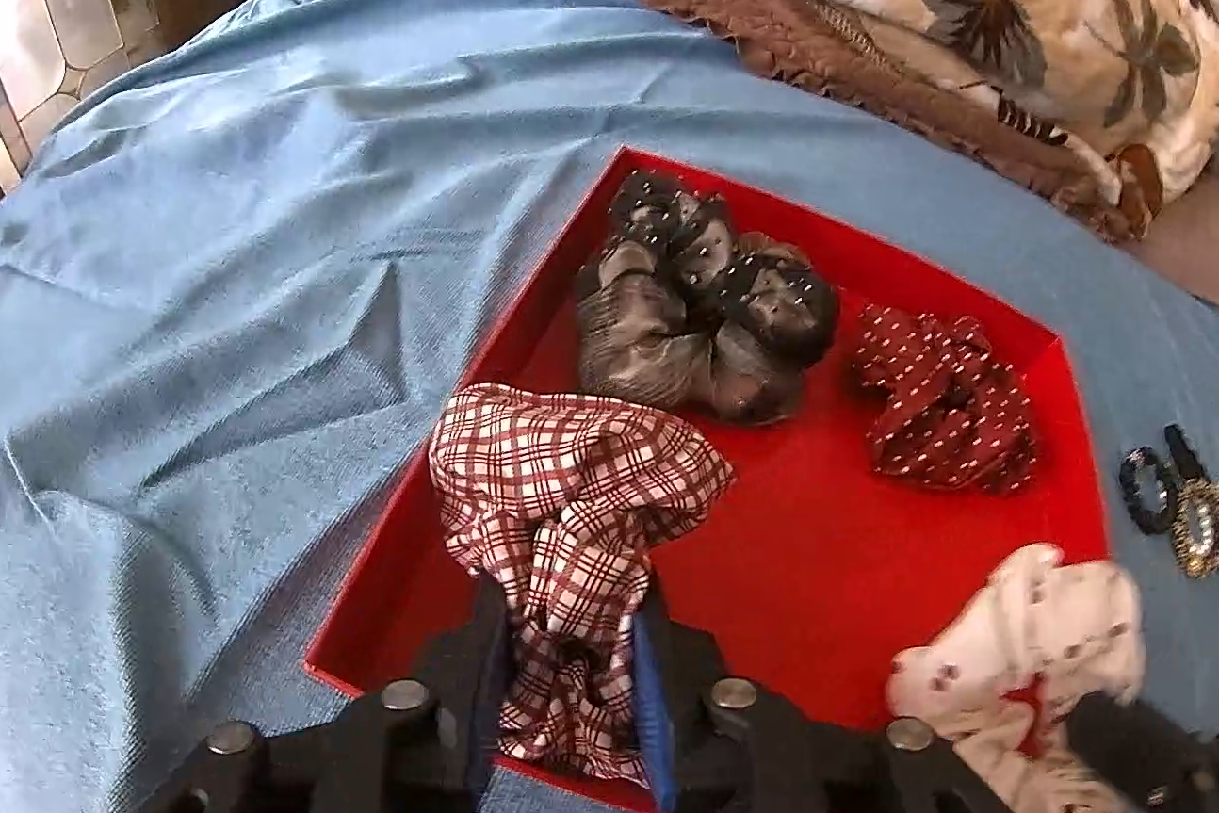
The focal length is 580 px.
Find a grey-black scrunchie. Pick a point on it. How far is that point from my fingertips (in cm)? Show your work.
Where the fingertips would meet: pixel (570, 584), depth: about 13.1 cm
Grey-black scrunchie: pixel (699, 311), depth: about 18.1 cm
Ahead = object depth - fingertip depth = 18.1 - 13.1 = 5.0 cm
Right of the fingertips: about 4.1 cm
Down from the fingertips: about -7.4 cm
Total distance = sqrt(ahead^2 + right^2 + down^2) = sqrt(5.0^2 + 4.1^2 + (-7.4)^2) = 9.8 cm
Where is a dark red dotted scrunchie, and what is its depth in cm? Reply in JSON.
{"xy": [944, 405], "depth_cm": 18.3}
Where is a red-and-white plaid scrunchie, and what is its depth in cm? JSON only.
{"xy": [576, 480], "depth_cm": 10.9}
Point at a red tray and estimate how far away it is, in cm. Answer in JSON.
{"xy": [812, 575], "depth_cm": 16.9}
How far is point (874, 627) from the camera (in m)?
0.160
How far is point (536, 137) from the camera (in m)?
0.292
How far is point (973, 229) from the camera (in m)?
0.309
